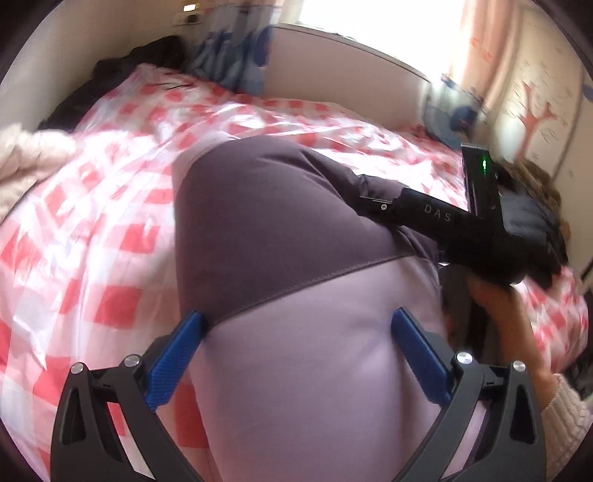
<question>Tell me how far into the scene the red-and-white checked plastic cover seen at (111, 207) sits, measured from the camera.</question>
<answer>roughly 287mm</answer>
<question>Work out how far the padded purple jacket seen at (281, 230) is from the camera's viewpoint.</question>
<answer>roughly 126mm</answer>
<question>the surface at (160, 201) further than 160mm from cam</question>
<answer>yes</answer>
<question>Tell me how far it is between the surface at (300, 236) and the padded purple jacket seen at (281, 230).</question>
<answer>roughly 11mm</answer>
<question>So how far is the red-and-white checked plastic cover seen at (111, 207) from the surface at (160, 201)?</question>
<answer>roughly 93mm</answer>
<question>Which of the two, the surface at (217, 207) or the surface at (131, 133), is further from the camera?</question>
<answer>the surface at (131, 133)</answer>
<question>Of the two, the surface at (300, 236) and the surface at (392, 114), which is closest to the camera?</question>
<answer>the surface at (300, 236)</answer>
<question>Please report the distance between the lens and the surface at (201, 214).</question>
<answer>roughly 140mm</answer>
